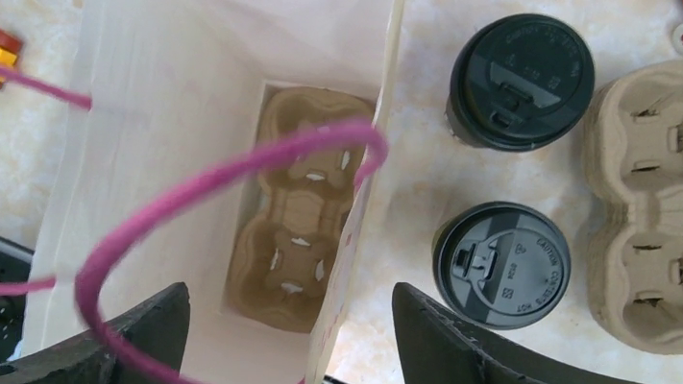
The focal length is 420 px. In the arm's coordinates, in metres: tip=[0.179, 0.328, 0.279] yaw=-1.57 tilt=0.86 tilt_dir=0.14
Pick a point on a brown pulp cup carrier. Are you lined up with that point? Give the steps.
Brown pulp cup carrier: at (647, 115)
Going straight down, the gripper lands at: (338, 249)
Error right in the image ≈ 0.249 m
Error up in the image ≈ 0.113 m
Image right, in the arm's axes = (cos(yaw), sin(yaw)) = (cos(-1.57), sin(-1.57)) = (0.001, -1.000)
Image up, in the arm's axes = (-sin(yaw), cos(yaw)) = (1.000, 0.001)
Move = error right × image right + error up × image up = 0.249 × (0.001, -1.000) + 0.113 × (1.000, 0.001) = (0.113, -0.249) m
Target = tip + move = (0.179, 0.328) + (0.113, -0.249) = (0.292, 0.079) m
Distance to move = √(0.113² + (-0.249)²) = 0.273 m
Lined up (within 0.02 m)? 0.273 ≥ 0.02, so no
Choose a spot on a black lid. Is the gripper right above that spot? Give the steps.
Black lid: at (500, 266)
Going straight down, the gripper lands at: (338, 249)
Error right in the image ≈ 0.117 m
Error up in the image ≈ -0.003 m
Image right, in the arm's axes = (cos(yaw), sin(yaw)) = (cos(-1.57), sin(-1.57)) = (0.001, -1.000)
Image up, in the arm's axes = (-sin(yaw), cos(yaw)) = (1.000, 0.001)
Move = error right × image right + error up × image up = 0.117 × (0.001, -1.000) + (-0.003) × (1.000, 0.001) = (-0.003, -0.117) m
Target = tip + move = (0.179, 0.328) + (-0.003, -0.117) = (0.176, 0.211) m
Distance to move = √((-0.003)² + (-0.117)²) = 0.117 m
Lined up (within 0.02 m)? 0.117 ≥ 0.02, so no
